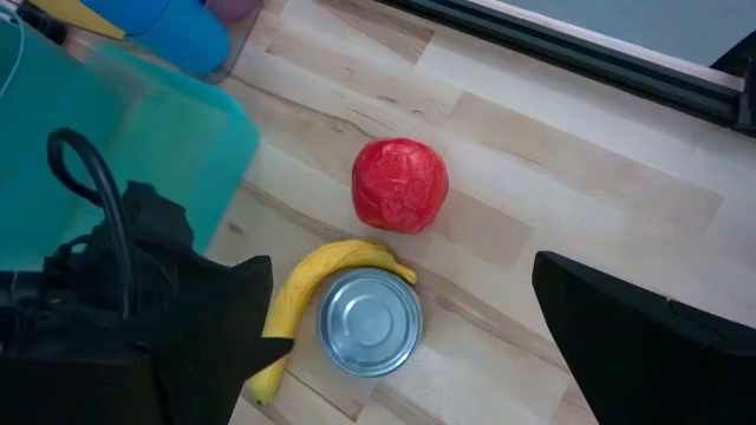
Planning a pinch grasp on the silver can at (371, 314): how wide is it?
I'd say 84 millimetres.

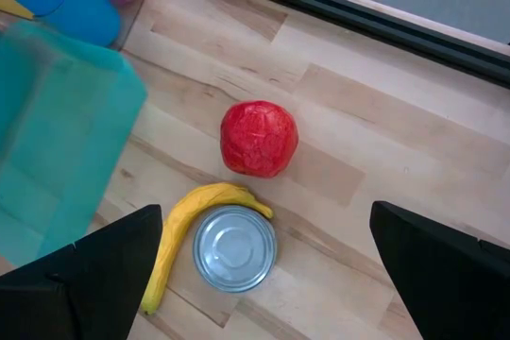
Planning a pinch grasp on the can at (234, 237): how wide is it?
I'd say 84 millimetres.

